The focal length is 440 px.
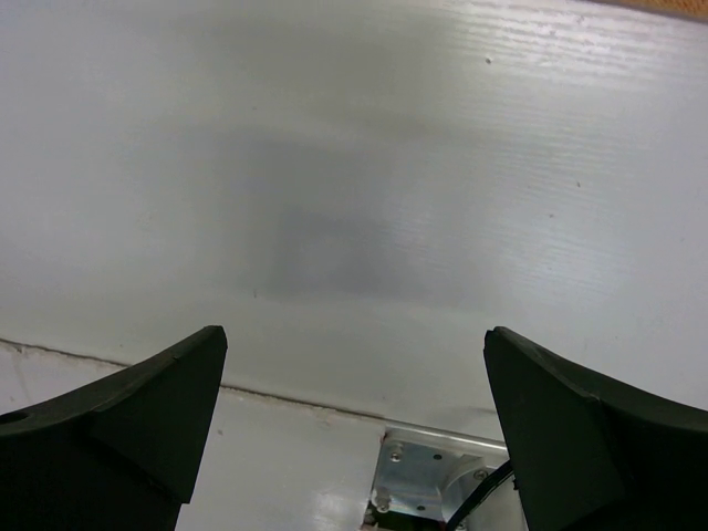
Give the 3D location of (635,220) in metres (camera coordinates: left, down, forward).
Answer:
(-0.144, -0.026, 0.226)

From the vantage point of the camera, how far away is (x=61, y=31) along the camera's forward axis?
222 millimetres

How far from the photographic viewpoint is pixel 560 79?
202mm

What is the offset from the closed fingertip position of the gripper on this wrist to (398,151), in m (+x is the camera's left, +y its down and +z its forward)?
(-0.022, -0.084, 0.078)

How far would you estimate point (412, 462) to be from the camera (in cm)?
30.4

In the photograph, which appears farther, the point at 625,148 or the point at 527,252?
the point at 527,252

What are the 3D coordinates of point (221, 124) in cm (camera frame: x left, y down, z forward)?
(7.6, -7.9, 23.3)

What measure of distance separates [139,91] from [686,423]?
0.869ft

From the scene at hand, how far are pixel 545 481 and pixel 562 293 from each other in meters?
0.173

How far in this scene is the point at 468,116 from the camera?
0.215m

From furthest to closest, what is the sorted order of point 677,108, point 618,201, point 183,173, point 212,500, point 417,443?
point 212,500
point 417,443
point 183,173
point 618,201
point 677,108

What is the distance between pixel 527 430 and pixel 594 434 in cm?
3.5

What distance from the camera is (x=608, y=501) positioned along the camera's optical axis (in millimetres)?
72

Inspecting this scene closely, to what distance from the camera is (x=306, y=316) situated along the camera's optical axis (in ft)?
0.923

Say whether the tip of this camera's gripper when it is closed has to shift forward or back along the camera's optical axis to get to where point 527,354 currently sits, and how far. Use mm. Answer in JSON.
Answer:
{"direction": "back", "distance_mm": 39}

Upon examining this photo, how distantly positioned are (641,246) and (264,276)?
21.5cm

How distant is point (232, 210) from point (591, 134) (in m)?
0.195

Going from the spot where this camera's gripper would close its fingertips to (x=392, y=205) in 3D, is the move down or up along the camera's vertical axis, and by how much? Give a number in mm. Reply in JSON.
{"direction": "up", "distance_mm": 58}

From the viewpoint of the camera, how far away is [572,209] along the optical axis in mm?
228

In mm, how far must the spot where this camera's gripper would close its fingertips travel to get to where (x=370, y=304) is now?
122

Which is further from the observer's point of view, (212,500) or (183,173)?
(212,500)

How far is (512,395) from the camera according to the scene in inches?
4.70

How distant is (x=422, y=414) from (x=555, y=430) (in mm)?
223

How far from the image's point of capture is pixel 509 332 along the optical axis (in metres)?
0.132

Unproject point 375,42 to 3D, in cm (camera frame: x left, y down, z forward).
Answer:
(-0.6, -10.9, 20.6)

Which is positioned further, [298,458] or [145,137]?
[298,458]

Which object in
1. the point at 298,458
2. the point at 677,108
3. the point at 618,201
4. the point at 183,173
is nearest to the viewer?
the point at 677,108
